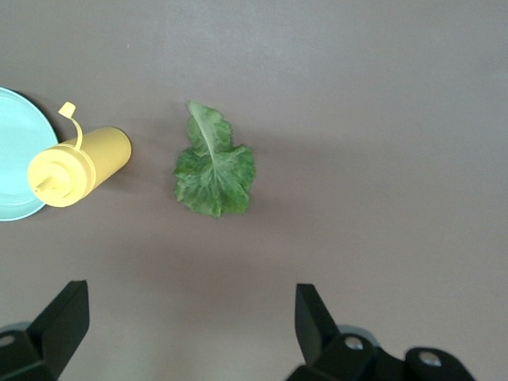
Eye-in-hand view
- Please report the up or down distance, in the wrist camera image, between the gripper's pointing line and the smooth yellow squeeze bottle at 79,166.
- From the hand camera's perspective, the smooth yellow squeeze bottle at 79,166 is offset from the gripper centerline by 3.5 cm up.
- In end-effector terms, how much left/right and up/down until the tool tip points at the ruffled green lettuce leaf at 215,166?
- To face the ruffled green lettuce leaf at 215,166 head-on, the hand should translate 1.0 cm to the right and 1.7 cm up.
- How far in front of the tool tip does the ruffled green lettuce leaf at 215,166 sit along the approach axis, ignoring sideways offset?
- Projected onto the approach axis, the distance from the fingertips to the ruffled green lettuce leaf at 215,166 comes to 33.7 cm.
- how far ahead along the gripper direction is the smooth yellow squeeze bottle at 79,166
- The forward distance from the fingertips along the tool axis to the smooth yellow squeeze bottle at 79,166 is 19.8 cm.
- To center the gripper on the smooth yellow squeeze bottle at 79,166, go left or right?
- Relative to the gripper, the smooth yellow squeeze bottle at 79,166 is on the left.
